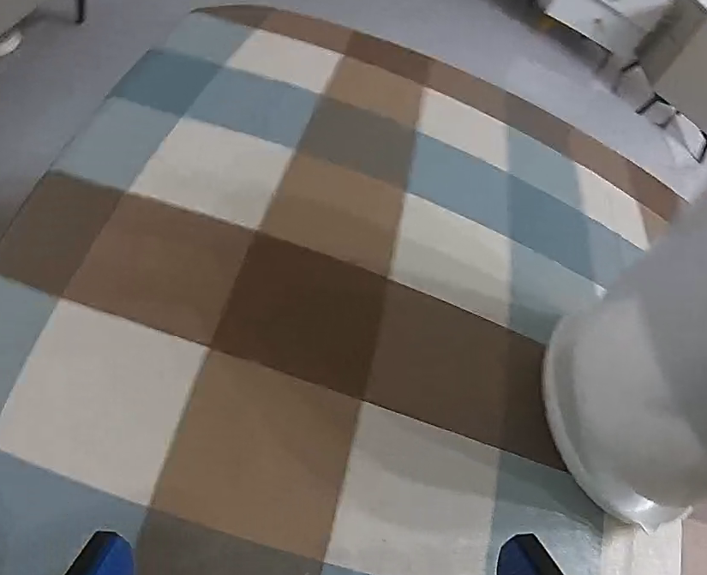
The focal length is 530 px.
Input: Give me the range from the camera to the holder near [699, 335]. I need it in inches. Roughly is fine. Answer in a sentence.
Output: The estimated depth of the holder near [699, 335] from the camera is 6 in.
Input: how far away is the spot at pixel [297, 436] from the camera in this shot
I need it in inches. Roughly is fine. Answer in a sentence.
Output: The estimated depth of the spot at pixel [297, 436] from the camera is 7 in.
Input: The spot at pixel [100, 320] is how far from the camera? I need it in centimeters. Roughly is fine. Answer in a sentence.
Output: Looking through the camera, the spot at pixel [100, 320] is about 18 cm away.
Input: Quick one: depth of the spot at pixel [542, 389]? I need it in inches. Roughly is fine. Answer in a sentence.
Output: The distance from the camera to the spot at pixel [542, 389] is 9 in.
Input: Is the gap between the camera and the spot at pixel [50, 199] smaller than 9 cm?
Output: No
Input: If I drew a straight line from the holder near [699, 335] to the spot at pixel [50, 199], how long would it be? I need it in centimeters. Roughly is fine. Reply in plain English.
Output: Straight-line distance, the holder near [699, 335] to the spot at pixel [50, 199]: 26 cm.
